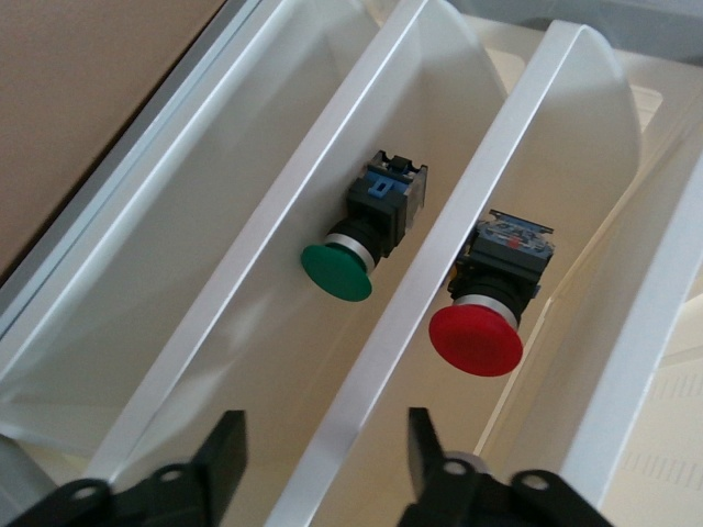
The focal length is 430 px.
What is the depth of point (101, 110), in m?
0.18
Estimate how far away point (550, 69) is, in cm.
16.8
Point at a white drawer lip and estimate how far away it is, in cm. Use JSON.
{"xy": [363, 362], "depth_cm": 14.0}
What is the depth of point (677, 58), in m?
0.18
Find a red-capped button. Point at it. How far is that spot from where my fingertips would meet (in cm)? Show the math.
Where the fingertips would meet: pixel (328, 429), depth ≈ 16.4 cm
Red-capped button: pixel (475, 342), depth ≈ 17.7 cm
Forward = object depth - fingertip depth = 17.7 - 16.4 = 1.3 cm
Right of the fingertips ≈ 6.0 cm
Down from the fingertips ≈ -3.2 cm
Distance = sqrt(forward^2 + right^2 + down^2) = sqrt(1.3^2 + 6.0^2 + (-3.2)^2) = 6.9 cm
